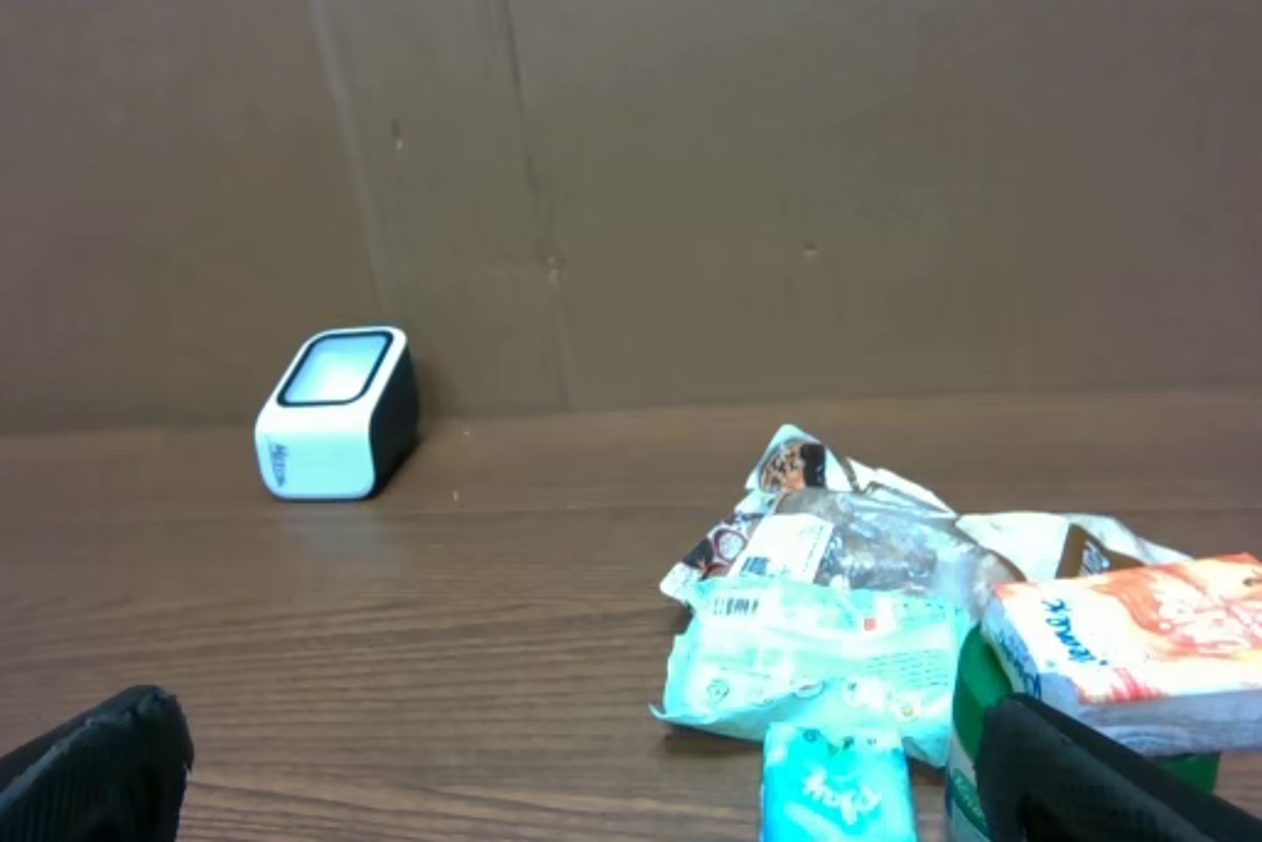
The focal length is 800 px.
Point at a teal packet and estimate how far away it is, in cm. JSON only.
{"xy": [838, 818], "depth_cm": 25.6}
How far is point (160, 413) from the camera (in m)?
0.76
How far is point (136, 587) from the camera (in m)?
0.49
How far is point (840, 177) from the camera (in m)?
0.54
